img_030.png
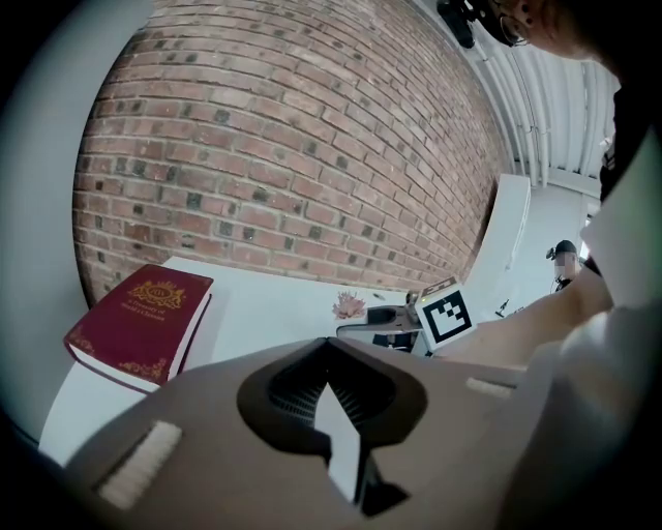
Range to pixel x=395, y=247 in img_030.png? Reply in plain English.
It's about 0.659 meters away.
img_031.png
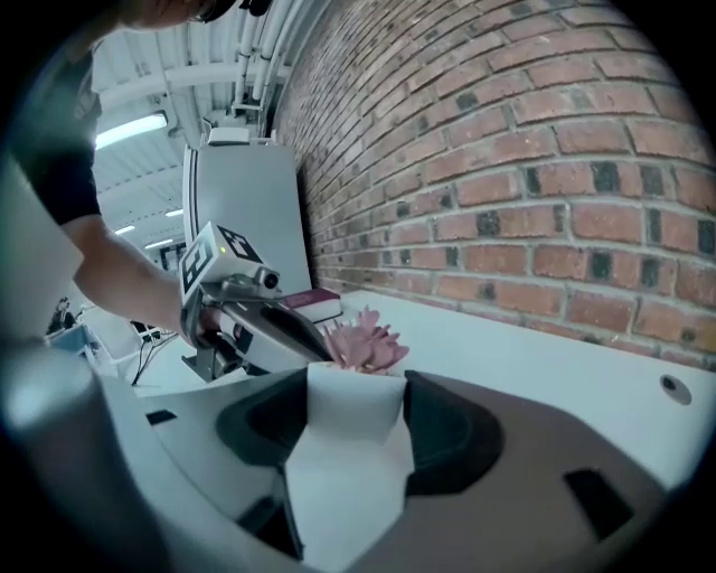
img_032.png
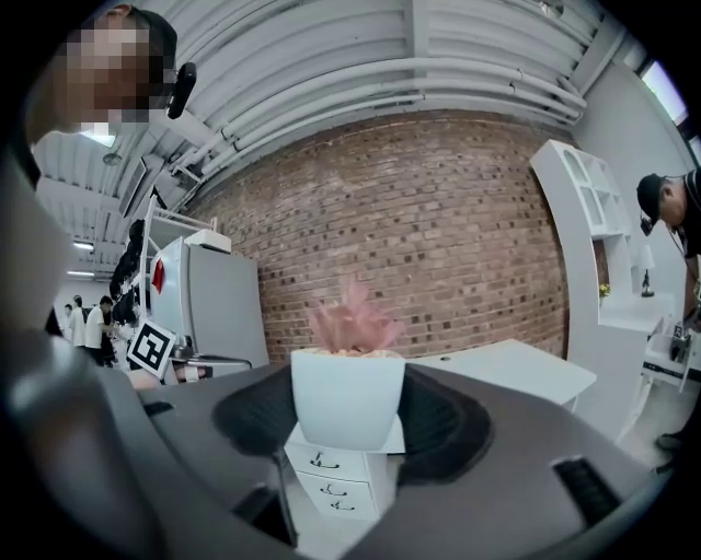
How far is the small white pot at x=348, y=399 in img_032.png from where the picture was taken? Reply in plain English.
Estimated at 0.072 meters.
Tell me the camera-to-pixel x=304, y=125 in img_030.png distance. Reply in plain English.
Depth: 0.352 meters.
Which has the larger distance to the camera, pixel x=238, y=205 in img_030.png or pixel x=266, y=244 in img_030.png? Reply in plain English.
Pixel x=266, y=244 in img_030.png lies farther out.
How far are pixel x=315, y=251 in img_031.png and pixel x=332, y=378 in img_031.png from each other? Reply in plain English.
0.897 meters
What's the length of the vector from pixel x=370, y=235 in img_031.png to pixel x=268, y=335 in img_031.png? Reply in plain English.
About 0.439 meters apart.
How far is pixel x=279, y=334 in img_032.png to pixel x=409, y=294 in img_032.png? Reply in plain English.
About 0.903 meters apart.
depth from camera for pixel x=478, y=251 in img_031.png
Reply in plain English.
It's about 0.257 meters away.
